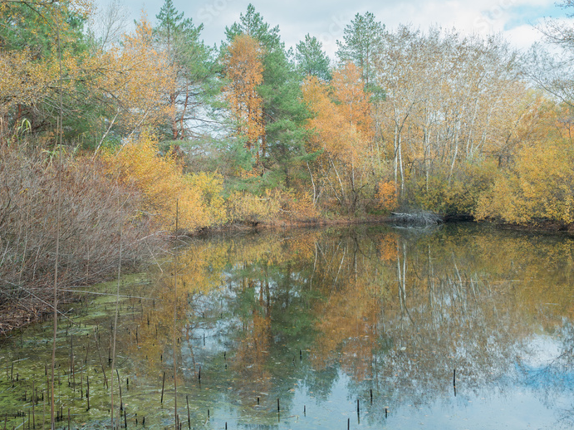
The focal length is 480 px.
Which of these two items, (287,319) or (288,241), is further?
(288,241)

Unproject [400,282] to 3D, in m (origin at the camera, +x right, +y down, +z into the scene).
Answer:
(2.40, 1.43, 10.63)

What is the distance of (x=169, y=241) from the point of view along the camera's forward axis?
49.0 feet

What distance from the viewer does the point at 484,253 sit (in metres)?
14.8

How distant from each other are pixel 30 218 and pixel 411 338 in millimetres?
5461

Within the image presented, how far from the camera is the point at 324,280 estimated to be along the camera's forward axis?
11.1 m

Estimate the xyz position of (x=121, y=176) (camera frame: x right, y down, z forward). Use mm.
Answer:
(-4295, -1001, 12139)

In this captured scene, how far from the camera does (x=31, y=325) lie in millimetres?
6901

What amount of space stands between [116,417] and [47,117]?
454 inches

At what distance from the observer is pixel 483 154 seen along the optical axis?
2642 cm

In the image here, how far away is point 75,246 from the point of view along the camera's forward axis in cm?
751

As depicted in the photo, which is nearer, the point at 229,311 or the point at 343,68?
the point at 229,311

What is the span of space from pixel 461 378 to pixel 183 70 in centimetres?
2124

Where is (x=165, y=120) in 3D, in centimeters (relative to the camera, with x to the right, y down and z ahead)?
(-588, -456, 2270)

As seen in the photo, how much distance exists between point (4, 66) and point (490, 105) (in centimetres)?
2275

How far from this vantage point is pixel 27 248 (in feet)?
21.1

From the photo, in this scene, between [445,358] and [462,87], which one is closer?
[445,358]

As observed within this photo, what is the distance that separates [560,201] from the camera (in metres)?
19.6

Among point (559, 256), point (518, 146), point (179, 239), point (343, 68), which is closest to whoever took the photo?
point (559, 256)

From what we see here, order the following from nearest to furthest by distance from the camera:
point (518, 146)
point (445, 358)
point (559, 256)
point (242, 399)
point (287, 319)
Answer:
1. point (242, 399)
2. point (445, 358)
3. point (287, 319)
4. point (559, 256)
5. point (518, 146)

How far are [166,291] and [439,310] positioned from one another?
508cm

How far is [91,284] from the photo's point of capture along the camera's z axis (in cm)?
868

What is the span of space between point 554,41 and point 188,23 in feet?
55.2
